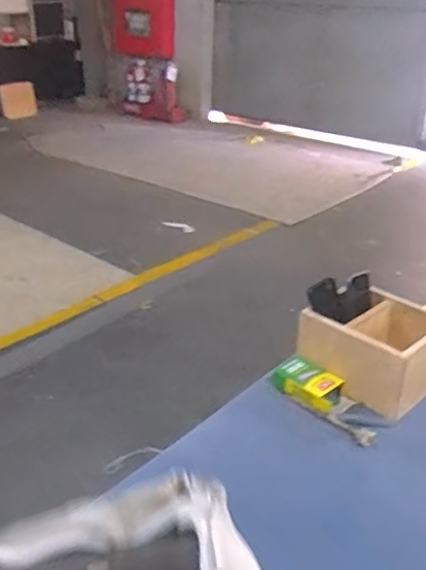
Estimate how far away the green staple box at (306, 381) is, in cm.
108.4
